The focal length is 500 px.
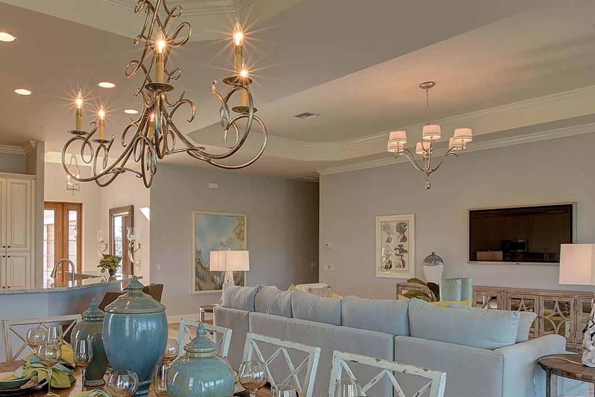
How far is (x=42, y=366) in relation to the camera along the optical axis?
1.92m

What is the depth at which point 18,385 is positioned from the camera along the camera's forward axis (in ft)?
5.99

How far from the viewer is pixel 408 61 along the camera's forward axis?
4.79 m

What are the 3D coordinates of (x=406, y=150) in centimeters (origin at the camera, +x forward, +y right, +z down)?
(733, 149, -63)

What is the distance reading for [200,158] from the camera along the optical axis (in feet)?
6.67

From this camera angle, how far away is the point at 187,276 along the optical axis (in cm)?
823

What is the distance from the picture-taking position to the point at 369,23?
10.0 ft

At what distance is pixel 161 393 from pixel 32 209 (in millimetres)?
5389

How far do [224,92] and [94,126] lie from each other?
1.19 metres

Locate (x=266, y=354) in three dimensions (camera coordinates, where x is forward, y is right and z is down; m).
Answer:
(4.05, -0.27, 1.31)

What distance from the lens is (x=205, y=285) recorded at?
27.6ft

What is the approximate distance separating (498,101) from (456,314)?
370cm

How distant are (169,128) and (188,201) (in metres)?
5.82

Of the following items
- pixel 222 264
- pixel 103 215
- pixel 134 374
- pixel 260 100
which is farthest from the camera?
pixel 103 215

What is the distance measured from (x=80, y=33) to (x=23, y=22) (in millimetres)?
323

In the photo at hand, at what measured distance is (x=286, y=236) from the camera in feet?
32.4

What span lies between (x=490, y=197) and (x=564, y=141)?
103 cm

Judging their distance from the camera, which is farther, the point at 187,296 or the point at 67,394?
the point at 187,296

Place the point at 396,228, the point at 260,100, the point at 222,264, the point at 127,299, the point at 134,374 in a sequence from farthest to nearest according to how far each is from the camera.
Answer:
the point at 396,228, the point at 222,264, the point at 260,100, the point at 127,299, the point at 134,374

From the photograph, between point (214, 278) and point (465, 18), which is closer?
point (465, 18)

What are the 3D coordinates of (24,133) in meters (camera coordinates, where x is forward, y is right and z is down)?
(5.68, -3.24, -0.76)

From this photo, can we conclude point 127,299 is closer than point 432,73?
Yes

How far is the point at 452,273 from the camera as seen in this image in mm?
7109
